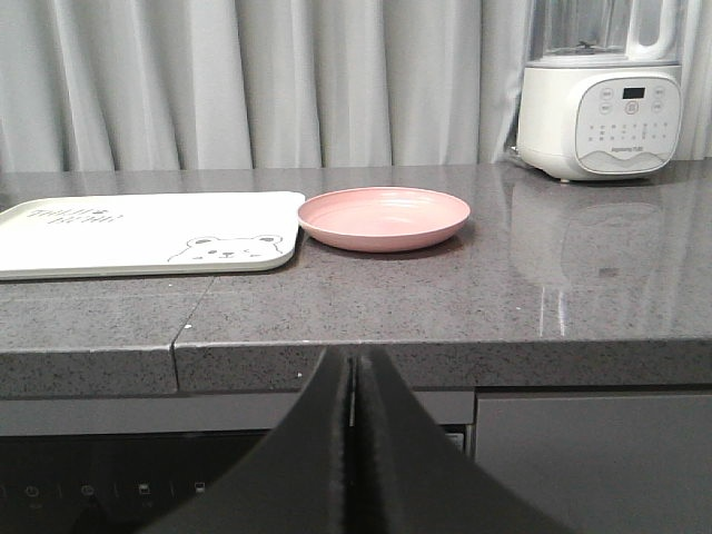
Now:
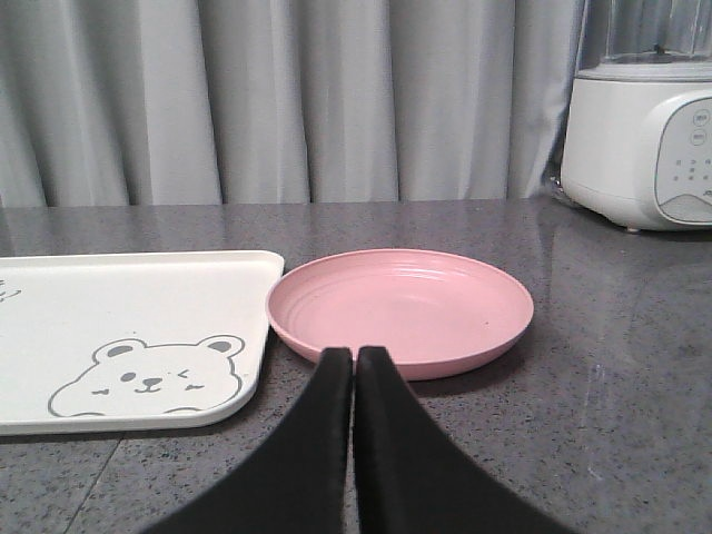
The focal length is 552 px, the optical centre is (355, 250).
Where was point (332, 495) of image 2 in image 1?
on the gripper
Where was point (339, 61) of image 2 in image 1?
[344, 56]
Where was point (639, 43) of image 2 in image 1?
[575, 40]
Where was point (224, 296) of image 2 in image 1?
[265, 217]
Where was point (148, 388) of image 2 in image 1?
[226, 256]
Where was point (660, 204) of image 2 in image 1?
[579, 158]
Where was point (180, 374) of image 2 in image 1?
[245, 250]
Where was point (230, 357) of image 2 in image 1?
[274, 244]
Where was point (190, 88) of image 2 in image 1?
[229, 77]
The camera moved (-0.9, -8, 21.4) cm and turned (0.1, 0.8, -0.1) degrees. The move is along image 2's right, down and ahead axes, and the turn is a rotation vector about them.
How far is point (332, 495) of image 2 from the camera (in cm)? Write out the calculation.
Same point in image 1: it moves with the camera, so can't triangulate
Depth ≈ 6.6 cm
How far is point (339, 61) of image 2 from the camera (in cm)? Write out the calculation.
Same point in image 1: (344, 56)
Lens distortion: small
Corrected for the turn = (344, 56) rotated by (-0.1, -0.8, 0.1) degrees = (337, 57)
Disparity in y = 57 - 61 = -4 px, too small to triangulate
Depth ≈ 75.6 cm
